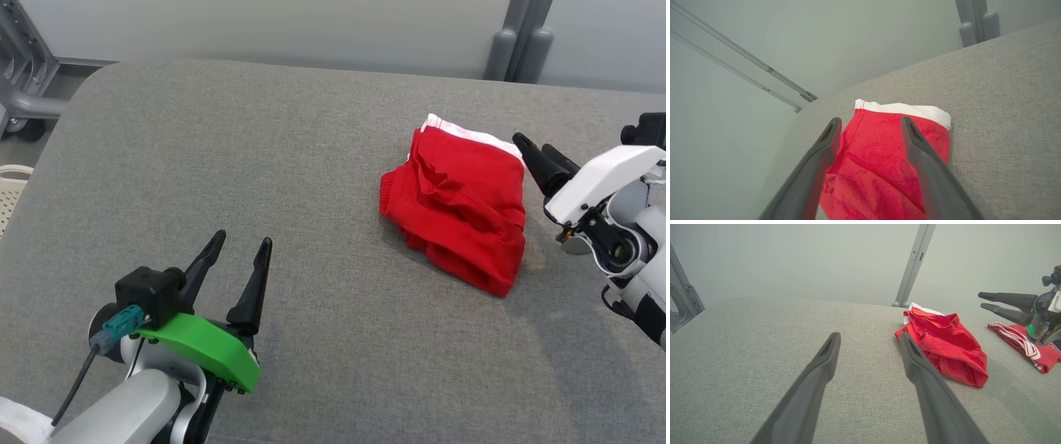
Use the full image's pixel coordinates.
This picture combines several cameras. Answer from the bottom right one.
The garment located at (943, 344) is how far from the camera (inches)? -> 10.7
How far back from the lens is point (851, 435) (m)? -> 0.194
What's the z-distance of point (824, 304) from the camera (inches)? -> 17.3
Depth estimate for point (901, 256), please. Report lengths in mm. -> 680
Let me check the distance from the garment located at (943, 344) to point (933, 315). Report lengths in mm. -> 78
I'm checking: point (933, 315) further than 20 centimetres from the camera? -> Yes.
